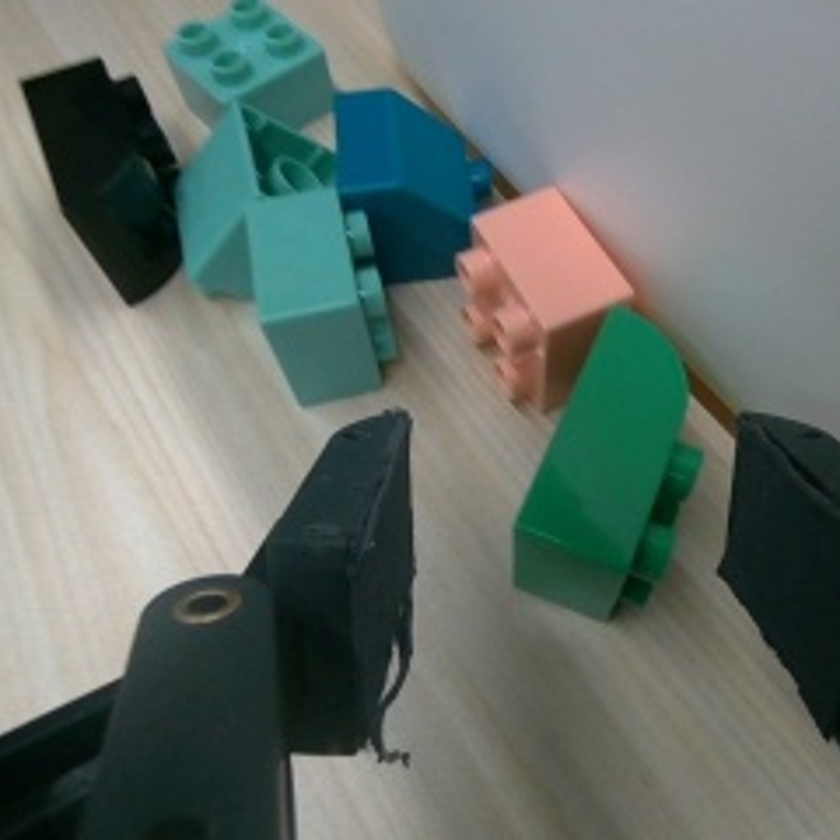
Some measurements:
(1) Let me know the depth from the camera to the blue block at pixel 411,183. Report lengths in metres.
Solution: 0.16 m.
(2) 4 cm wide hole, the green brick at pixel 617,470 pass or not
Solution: Yep.
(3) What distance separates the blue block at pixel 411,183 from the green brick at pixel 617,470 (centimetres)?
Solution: 8 cm.
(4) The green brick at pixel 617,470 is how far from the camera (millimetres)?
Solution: 125 mm.
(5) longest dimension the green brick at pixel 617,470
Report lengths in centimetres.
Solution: 5 cm.
